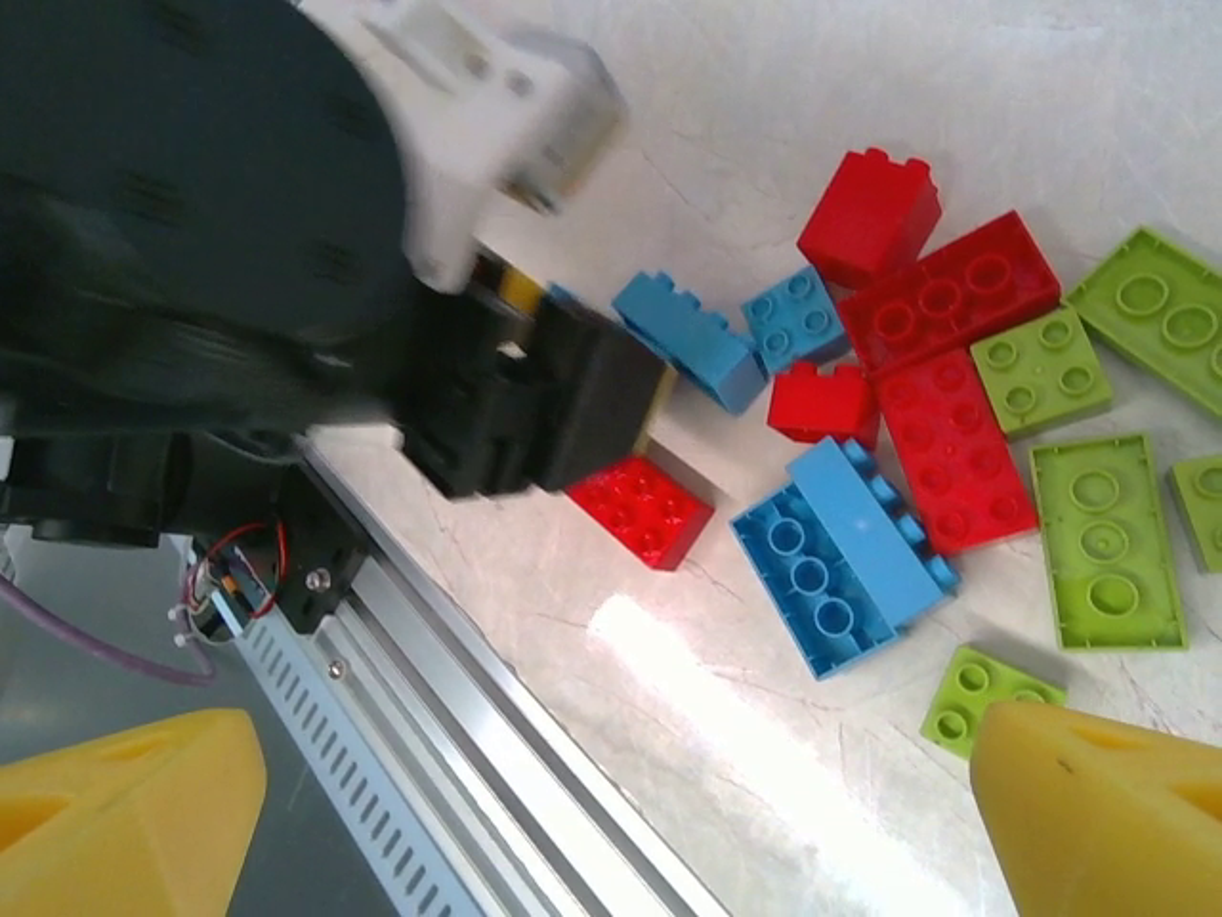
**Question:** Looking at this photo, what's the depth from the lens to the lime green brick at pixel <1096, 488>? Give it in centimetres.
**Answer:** About 22.9 centimetres.

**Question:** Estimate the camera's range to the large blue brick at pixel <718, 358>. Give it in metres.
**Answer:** About 0.280 metres.

